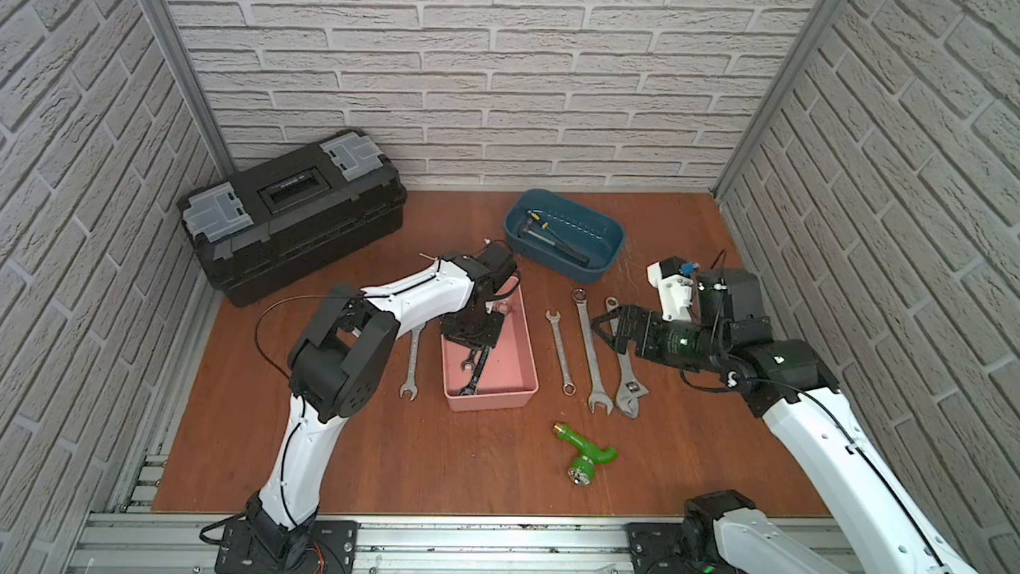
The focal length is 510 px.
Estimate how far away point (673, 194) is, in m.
1.23
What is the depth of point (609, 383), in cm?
92.2
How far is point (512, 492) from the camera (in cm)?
81.3
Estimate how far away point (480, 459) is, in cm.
84.2
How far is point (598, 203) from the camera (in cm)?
121.4
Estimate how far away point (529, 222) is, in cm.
114.5
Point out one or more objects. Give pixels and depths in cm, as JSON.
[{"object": "small silver 14 wrench", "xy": [568, 386], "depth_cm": 91.4}, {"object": "silver 22 combination wrench", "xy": [598, 398], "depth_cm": 90.4}, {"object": "green toy drill", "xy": [582, 469], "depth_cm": 79.9}, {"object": "teal plastic bin", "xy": [558, 234], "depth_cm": 113.7}, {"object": "black yellow screwdriver", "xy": [532, 212], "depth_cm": 116.0}, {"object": "black grey toolbox", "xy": [256, 230], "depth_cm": 92.1}]
